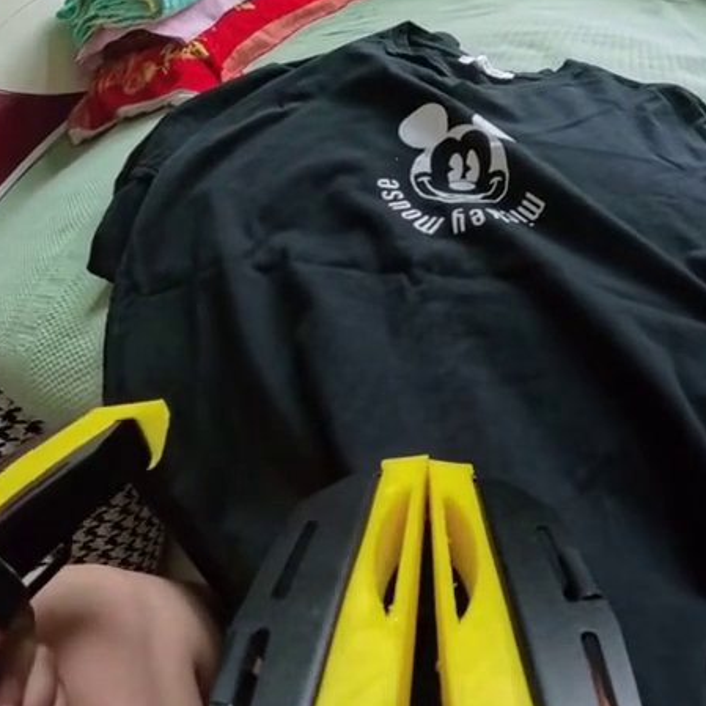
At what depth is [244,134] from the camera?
0.411 meters

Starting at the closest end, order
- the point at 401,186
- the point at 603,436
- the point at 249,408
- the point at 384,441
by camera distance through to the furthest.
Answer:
the point at 603,436, the point at 384,441, the point at 249,408, the point at 401,186

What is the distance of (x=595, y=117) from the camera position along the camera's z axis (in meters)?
0.359

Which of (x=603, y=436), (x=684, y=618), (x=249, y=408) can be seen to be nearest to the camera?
(x=684, y=618)

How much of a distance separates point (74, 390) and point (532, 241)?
15.62 inches

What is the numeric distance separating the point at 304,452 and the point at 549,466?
0.434 feet

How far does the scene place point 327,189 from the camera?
346 millimetres

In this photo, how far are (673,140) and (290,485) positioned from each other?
42.7 cm

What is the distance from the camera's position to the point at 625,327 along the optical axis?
212 millimetres

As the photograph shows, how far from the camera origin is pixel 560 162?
12.69 inches

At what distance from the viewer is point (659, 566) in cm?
14.9

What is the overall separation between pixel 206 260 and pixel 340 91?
21.9 centimetres

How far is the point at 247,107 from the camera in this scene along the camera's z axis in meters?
0.439

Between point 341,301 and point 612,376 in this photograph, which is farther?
point 341,301

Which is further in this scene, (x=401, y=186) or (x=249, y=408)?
(x=401, y=186)

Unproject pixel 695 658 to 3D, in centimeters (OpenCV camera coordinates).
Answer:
(14.9, 12.6, 12.0)

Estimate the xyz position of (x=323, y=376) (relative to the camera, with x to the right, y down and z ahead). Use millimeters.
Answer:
(-17, 13, 258)

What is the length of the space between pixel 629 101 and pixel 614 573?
1.481ft

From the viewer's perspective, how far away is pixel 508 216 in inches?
11.75

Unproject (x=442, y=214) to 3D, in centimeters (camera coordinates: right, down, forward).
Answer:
(6.1, -10.2, 31.6)

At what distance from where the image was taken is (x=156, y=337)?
1.083ft

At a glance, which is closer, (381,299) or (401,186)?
(381,299)

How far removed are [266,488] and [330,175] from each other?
245mm
